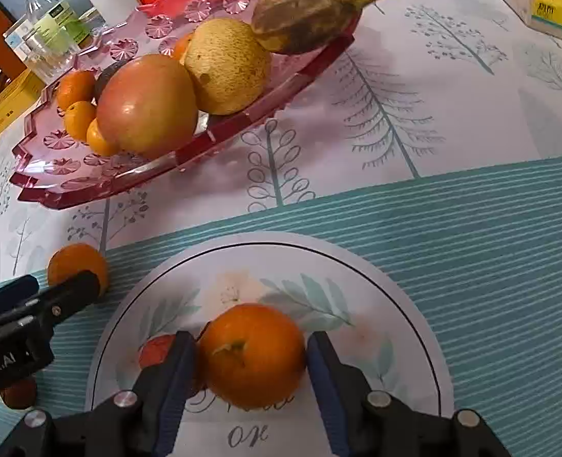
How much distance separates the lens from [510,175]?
15.3 centimetres

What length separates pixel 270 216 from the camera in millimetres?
175

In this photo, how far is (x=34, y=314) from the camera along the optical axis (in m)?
0.101

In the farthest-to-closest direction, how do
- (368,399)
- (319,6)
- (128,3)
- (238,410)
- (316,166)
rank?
(128,3)
(316,166)
(238,410)
(319,6)
(368,399)

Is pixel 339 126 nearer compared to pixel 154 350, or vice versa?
pixel 154 350

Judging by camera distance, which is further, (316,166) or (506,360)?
(316,166)

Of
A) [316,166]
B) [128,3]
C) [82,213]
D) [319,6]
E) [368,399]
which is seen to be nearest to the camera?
[368,399]

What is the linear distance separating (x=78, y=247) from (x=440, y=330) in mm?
202

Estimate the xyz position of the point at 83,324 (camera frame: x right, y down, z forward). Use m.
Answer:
(-0.131, 0.062, 0.171)

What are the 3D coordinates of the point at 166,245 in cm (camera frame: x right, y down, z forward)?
(-7.0, 1.0, 18.3)

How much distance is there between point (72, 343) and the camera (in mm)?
166

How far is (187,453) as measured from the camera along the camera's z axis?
124 millimetres

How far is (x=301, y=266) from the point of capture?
6.21 inches

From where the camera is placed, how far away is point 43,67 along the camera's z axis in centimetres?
32.3

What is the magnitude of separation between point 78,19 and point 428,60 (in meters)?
0.551

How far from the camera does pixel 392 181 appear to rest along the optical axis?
16.8 centimetres

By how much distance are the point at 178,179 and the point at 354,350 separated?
15.5 cm

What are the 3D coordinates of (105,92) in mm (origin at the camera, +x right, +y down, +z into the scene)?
(-99, -82, 150)

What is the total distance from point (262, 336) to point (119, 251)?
0.132m

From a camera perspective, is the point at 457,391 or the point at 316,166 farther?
the point at 316,166

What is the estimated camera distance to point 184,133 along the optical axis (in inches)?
6.47

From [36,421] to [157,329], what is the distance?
10.8cm

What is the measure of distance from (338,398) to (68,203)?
0.137 m
